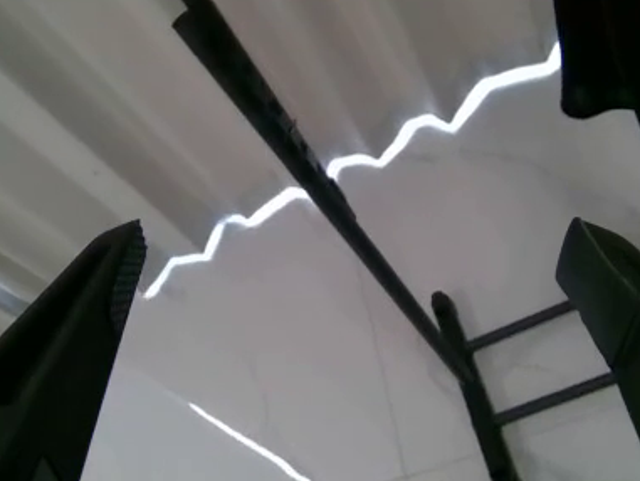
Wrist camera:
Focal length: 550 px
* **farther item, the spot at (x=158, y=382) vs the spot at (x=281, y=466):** the spot at (x=158, y=382)
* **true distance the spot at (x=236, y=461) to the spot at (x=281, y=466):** 10.2 centimeters
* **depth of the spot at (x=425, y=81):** 111.1 centimeters
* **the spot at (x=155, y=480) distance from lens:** 109.5 centimeters
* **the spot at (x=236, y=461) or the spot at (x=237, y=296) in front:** the spot at (x=236, y=461)
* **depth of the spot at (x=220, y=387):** 114.5 centimeters
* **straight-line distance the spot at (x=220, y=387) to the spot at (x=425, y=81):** 75.4 centimeters
